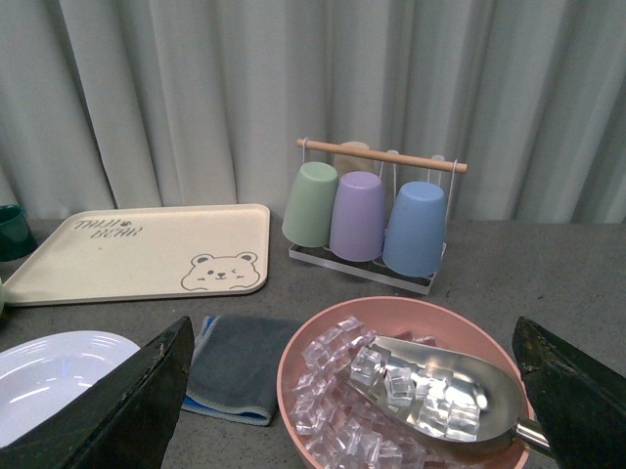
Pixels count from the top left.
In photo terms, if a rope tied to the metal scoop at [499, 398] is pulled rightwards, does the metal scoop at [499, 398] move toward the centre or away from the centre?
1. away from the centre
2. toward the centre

1. away from the centre

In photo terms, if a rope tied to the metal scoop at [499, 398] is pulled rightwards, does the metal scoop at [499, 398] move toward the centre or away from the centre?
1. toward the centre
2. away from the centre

2. away from the centre

